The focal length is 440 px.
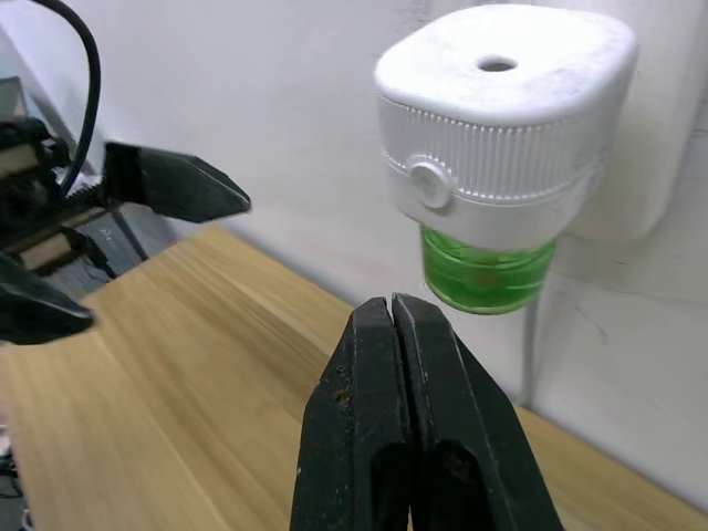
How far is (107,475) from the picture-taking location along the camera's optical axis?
1.004 feet

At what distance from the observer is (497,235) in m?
0.115

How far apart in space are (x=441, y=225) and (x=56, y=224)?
5.90 inches

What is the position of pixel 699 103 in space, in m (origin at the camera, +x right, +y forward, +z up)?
(0.099, 0.122, 0.047)

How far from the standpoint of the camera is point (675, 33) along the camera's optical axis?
0.377ft

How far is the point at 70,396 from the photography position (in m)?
0.373

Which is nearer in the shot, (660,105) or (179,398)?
(660,105)

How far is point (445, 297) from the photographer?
15.8 centimetres

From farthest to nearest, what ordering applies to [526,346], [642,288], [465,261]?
[526,346] → [642,288] → [465,261]

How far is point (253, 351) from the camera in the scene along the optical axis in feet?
1.212

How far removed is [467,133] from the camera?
9.9cm

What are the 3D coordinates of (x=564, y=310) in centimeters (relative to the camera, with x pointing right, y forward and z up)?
(11.5, 23.5, -2.4)

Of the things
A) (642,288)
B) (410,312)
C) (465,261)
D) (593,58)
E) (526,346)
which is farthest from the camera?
(526,346)

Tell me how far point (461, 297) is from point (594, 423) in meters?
0.185

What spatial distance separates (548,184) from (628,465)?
0.790 feet

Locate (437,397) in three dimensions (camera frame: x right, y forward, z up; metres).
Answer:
(0.012, 0.063, -0.019)

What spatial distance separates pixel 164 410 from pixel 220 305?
115mm

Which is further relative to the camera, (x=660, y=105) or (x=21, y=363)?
(x=21, y=363)

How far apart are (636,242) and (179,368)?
34.4 cm

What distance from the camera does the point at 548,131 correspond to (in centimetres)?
9.4

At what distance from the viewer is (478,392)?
6.7cm

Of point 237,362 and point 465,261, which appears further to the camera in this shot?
point 237,362

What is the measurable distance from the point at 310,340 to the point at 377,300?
281mm
